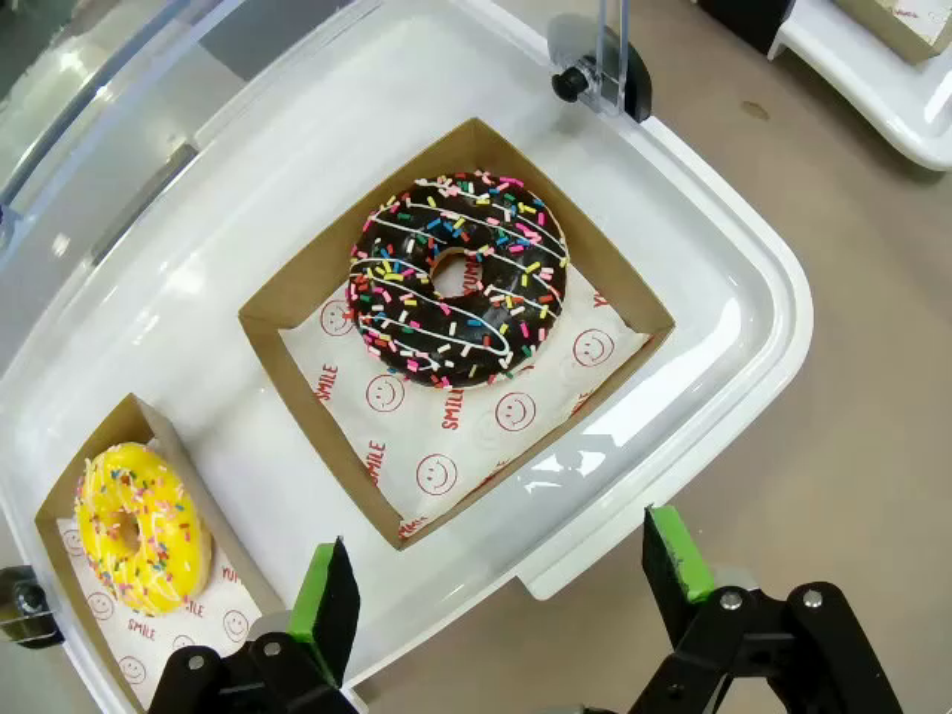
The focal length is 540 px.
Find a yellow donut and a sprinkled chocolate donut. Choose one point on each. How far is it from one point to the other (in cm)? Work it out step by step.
Yellow donut: at (146, 543), depth ≈ 21.9 cm
Sprinkled chocolate donut: at (461, 341), depth ≈ 20.4 cm
Difference across the image ≈ 18.3 cm
Depth difference = 21.9 − 20.4 = 1.5 cm
Distance = √(difference across the image² + depth difference²) = √(18.3² + 1.5²) = 18.4 cm
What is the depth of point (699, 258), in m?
0.222
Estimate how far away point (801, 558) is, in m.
0.212
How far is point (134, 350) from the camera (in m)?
0.270
